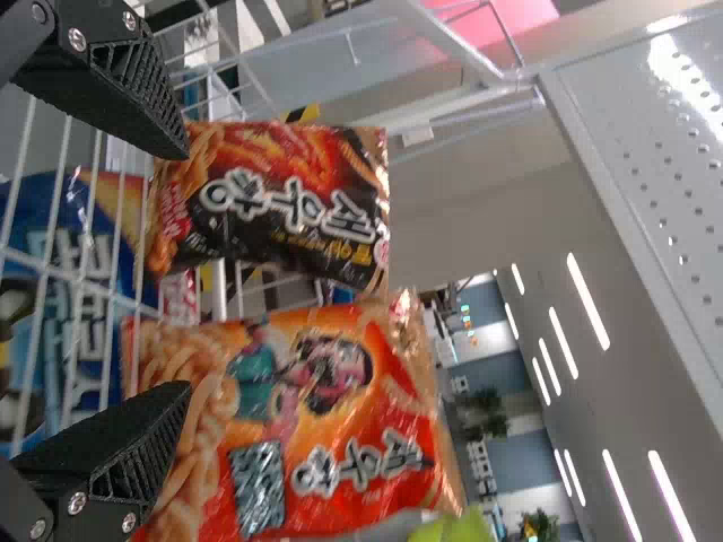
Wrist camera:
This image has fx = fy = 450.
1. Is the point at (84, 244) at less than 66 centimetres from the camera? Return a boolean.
true
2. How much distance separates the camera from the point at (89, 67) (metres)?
0.109 metres
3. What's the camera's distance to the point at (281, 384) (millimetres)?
292 millimetres
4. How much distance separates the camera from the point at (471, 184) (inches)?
60.7 inches
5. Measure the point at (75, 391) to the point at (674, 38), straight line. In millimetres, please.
555 millimetres
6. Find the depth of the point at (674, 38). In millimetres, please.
387 millimetres
